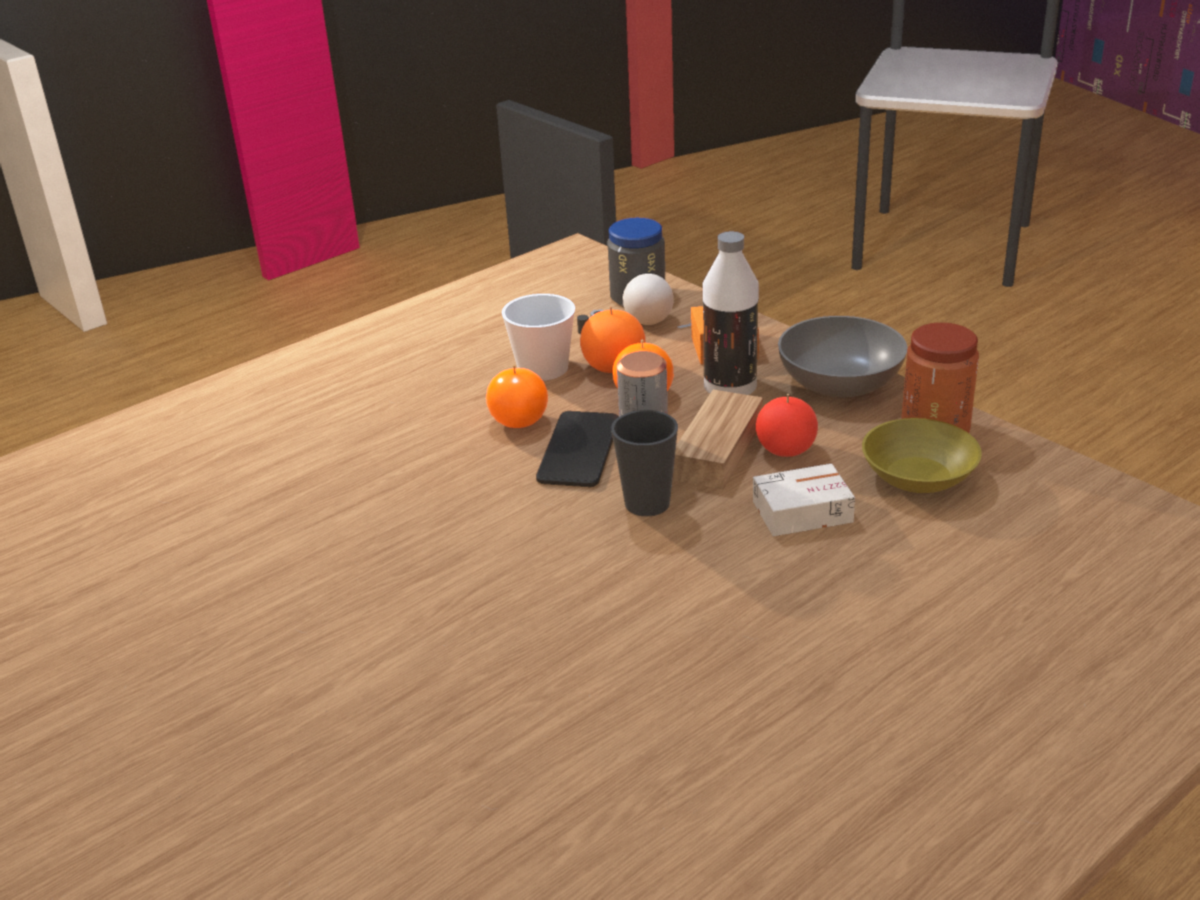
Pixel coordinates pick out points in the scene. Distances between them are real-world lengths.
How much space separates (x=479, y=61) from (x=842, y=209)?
110.9 centimetres

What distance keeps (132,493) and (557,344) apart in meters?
0.524

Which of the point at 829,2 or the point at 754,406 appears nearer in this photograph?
the point at 754,406

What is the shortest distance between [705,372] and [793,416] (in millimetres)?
187

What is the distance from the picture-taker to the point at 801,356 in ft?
5.482

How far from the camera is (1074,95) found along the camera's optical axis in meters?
4.544

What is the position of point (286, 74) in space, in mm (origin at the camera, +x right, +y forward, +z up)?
(-791, 3410, 947)

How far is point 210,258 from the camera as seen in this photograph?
3755 millimetres

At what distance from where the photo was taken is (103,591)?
1.367 m

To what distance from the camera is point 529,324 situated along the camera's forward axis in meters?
1.715

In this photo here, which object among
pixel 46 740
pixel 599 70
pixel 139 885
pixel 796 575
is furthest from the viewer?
pixel 599 70

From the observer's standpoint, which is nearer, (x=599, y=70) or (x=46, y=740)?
(x=46, y=740)

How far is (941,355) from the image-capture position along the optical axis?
1455mm

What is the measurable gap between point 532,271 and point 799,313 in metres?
1.476

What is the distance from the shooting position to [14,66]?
3.049 metres

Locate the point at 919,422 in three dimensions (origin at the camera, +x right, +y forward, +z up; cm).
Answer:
(35.4, 149.8, 3.0)

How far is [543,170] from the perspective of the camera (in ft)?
9.435
